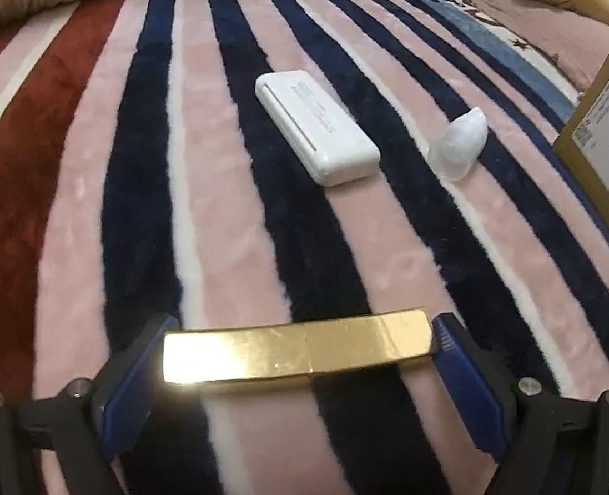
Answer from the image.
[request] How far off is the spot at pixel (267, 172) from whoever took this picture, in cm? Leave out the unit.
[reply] 15.7
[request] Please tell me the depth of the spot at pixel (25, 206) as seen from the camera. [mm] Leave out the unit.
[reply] 127
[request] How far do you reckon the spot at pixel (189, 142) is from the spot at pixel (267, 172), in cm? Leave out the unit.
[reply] 4.6
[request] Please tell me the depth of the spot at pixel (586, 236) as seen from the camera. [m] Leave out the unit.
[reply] 0.160
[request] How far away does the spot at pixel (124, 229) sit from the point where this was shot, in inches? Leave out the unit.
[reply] 5.1
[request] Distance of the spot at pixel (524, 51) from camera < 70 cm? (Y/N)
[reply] Y
